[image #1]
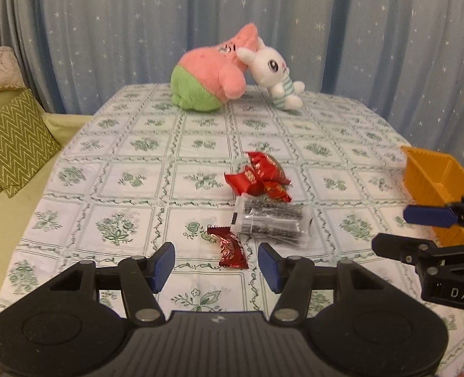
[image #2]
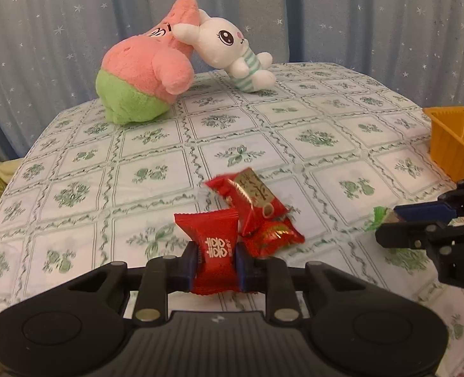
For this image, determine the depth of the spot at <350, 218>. Around 7.8 inches.
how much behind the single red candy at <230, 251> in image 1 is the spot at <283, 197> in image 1 Around 3.0 inches.
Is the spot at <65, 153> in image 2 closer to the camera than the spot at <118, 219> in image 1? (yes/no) No.
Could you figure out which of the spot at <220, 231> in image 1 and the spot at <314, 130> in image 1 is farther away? The spot at <314, 130> in image 1.
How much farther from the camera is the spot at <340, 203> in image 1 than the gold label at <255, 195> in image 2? 5.3 inches.
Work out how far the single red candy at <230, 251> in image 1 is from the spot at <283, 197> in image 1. Around 4.5 inches.
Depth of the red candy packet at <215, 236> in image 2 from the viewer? Around 5.6 inches.
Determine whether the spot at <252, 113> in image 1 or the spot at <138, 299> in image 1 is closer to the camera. The spot at <138, 299> in image 1.
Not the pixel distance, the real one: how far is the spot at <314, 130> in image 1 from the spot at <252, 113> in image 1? Around 5.7 inches.
